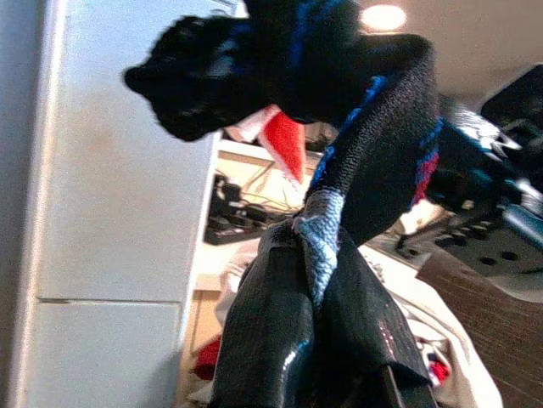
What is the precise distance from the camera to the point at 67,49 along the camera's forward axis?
0.24 metres

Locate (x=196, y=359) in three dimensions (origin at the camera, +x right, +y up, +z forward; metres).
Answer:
(-0.079, -0.154, 0.345)

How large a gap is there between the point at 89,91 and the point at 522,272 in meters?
0.29

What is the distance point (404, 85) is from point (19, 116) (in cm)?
25.8

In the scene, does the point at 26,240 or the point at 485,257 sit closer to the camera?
the point at 485,257

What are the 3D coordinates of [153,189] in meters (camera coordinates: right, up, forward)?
(-0.103, 0.013, 0.290)

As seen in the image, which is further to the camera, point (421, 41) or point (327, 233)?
point (421, 41)

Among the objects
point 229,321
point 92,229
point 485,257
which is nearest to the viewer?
point 229,321

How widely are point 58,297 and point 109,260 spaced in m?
0.05

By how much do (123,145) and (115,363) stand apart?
0.19 meters

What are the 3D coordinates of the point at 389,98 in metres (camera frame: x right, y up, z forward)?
(0.029, 0.027, 0.088)

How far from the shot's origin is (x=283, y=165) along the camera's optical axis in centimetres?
47.3

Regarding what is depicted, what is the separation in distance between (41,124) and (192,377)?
25.9 centimetres

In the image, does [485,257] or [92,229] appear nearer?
[485,257]

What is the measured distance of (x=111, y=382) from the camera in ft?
1.01

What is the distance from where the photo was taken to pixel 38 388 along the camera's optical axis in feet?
0.92

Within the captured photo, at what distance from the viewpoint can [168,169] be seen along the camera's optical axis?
29.2cm

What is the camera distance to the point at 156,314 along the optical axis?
31.4 centimetres

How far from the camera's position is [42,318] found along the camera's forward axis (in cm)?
27.3

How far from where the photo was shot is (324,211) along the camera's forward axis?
7.2cm

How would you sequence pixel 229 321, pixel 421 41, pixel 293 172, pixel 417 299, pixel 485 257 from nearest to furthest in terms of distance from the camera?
pixel 229 321 < pixel 421 41 < pixel 485 257 < pixel 417 299 < pixel 293 172

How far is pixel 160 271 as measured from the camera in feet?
1.01

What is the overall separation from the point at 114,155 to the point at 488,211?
10.03 inches
